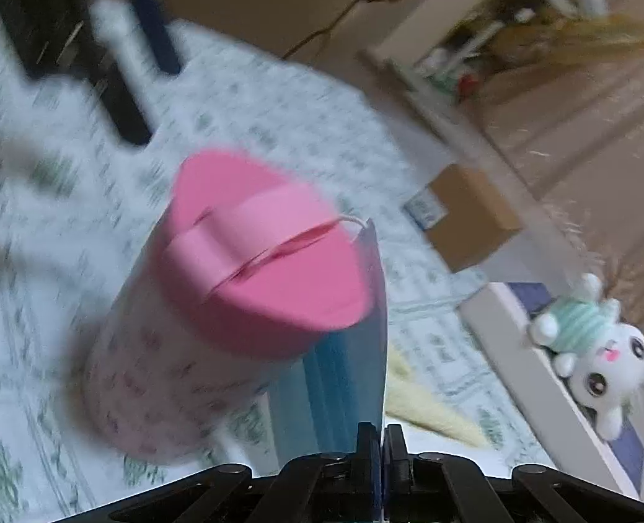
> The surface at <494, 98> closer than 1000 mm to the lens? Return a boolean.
False
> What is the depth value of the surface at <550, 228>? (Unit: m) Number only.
1.734
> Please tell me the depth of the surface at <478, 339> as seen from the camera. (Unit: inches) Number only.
20.4
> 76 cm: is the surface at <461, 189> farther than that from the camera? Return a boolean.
False
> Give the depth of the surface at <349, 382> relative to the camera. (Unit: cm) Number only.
13.9
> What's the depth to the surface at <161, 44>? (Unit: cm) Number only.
20.5
